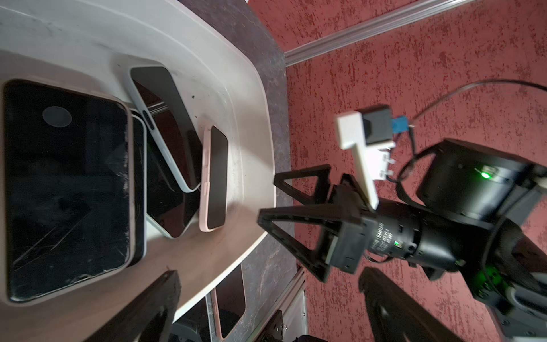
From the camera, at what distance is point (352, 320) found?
624 millimetres

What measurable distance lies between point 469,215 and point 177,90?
0.35 m

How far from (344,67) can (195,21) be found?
55.8 cm

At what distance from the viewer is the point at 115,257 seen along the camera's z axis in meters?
0.18

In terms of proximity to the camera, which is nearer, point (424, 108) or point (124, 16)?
point (124, 16)

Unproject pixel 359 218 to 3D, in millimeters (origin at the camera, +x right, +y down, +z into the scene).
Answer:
(74, 38, 161)

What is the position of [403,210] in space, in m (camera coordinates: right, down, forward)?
(0.139, 0.040, 0.202)

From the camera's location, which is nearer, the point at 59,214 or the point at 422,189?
the point at 59,214

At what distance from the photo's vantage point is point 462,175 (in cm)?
16.9

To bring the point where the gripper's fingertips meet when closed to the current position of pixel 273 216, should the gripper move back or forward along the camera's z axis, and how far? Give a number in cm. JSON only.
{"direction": "forward", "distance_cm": 8.7}

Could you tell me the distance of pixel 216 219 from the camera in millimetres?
302

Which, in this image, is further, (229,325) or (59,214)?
(229,325)

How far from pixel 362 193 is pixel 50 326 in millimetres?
283

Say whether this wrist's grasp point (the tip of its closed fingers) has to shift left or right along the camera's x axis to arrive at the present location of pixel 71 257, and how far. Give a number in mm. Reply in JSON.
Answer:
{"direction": "left", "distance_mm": 160}

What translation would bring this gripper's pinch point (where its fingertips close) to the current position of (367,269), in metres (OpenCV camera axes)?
(0.048, -0.004, 0.001)

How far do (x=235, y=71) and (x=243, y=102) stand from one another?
5.3cm

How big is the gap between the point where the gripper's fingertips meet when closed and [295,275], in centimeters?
62.8

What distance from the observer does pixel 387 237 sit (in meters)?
0.19

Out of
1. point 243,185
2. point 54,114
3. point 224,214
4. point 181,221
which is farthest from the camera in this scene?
point 243,185

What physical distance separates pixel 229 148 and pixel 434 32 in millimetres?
649

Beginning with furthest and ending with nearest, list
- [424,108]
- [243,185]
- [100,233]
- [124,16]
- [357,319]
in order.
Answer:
1. [357,319]
2. [424,108]
3. [243,185]
4. [124,16]
5. [100,233]

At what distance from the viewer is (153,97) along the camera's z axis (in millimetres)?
230

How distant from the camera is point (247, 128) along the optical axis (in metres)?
0.37

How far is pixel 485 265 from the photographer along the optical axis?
0.17m

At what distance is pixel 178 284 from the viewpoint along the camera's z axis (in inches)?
3.79

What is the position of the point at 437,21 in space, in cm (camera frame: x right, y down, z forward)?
(46.3, -38.7, 53.4)

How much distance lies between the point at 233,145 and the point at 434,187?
0.31 metres
